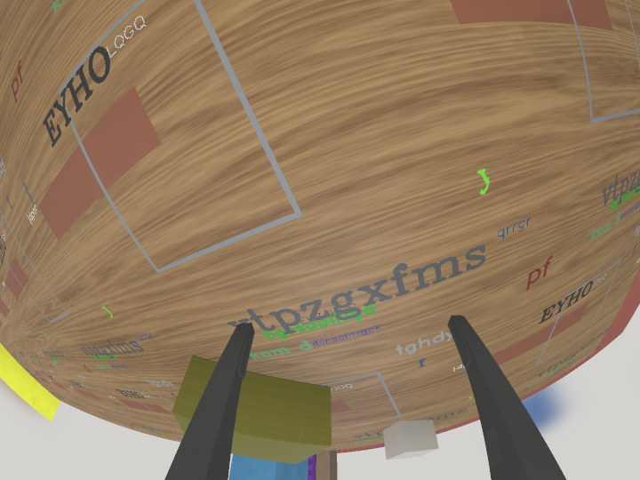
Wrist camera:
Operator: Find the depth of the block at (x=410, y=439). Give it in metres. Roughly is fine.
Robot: Estimated at 0.17 m.
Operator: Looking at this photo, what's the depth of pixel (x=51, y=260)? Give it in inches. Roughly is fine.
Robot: I'd estimate 4 in.
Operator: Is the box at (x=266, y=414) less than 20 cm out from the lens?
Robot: Yes
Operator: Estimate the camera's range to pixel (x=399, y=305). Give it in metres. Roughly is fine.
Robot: It's roughly 0.10 m from the lens.
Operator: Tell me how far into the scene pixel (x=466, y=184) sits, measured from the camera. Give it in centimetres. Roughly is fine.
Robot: I'd estimate 7 cm.
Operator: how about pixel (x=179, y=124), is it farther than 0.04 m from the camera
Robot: Yes
